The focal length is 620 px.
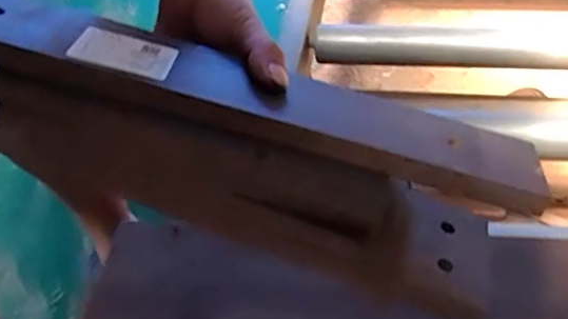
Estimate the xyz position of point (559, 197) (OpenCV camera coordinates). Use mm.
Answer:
(446, 62, 980)

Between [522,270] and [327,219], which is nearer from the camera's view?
[327,219]

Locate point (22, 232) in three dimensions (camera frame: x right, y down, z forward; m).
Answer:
(-0.419, 0.114, 1.067)

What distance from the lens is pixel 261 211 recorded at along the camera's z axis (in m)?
0.400

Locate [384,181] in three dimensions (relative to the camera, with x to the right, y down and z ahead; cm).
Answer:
(6.4, 1.4, 39.6)

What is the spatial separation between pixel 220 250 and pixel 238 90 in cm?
30.3

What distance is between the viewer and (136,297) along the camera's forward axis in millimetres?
642

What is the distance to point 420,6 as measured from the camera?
1301 millimetres

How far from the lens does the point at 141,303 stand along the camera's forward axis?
0.636 metres

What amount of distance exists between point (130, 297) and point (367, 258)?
32.0 centimetres

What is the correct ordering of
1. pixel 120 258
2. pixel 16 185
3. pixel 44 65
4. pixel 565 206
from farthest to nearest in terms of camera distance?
1. pixel 16 185
2. pixel 565 206
3. pixel 120 258
4. pixel 44 65

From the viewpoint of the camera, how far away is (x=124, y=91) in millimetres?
388

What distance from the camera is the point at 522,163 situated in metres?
0.417

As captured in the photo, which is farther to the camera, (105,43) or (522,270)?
(522,270)

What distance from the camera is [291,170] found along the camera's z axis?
0.392 meters

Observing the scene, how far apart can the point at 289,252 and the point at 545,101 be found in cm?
70.0

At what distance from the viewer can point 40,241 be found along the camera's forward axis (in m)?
1.054

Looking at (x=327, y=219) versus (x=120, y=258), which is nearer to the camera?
(x=327, y=219)

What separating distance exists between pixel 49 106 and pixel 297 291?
330 mm

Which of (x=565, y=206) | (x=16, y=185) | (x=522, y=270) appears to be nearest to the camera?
(x=522, y=270)

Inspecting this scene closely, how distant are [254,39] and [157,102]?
8.0 cm

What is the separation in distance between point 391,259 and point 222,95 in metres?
0.151

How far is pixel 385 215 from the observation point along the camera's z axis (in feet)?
1.302
